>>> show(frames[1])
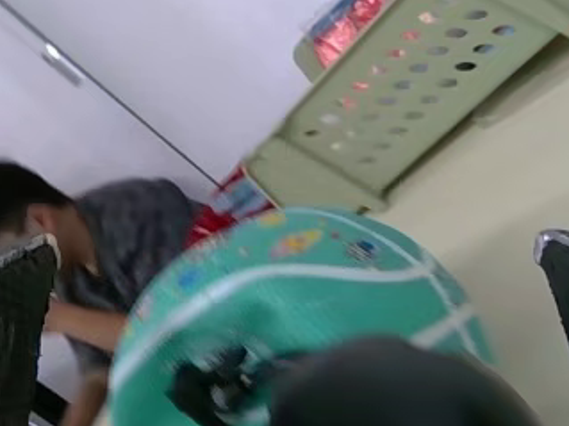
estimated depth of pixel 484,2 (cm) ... 50
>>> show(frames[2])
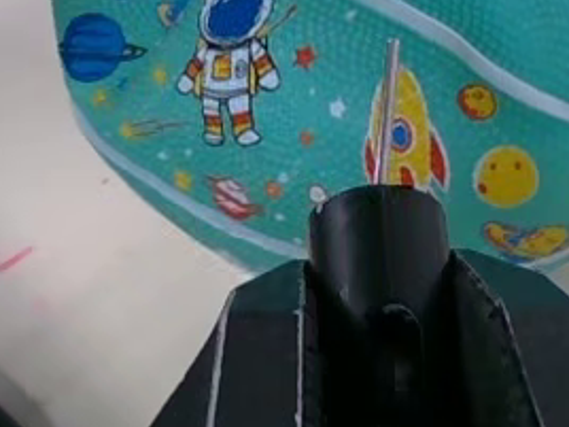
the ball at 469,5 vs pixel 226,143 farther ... pixel 226,143
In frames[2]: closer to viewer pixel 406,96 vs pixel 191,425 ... pixel 191,425
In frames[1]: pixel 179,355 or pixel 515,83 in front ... pixel 179,355
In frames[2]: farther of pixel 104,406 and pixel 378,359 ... pixel 104,406
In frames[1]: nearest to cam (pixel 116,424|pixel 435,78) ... pixel 116,424
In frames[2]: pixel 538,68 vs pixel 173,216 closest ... pixel 538,68
